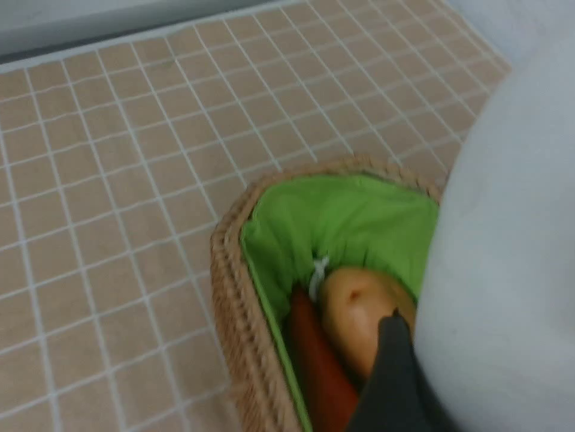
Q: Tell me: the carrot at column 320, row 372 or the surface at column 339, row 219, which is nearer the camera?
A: The closer one is the carrot at column 320, row 372.
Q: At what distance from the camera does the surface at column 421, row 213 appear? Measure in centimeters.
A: The camera is 38.3 centimeters from the surface at column 421, row 213.
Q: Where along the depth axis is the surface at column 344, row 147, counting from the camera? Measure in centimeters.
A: 58.5 centimeters, roughly.
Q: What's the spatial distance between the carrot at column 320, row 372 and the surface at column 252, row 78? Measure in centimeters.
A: About 41.8 centimeters.
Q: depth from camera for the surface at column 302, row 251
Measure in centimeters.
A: Maybe 39.0 centimeters.
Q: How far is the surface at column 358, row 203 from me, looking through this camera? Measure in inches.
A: It's about 15.5 inches away.
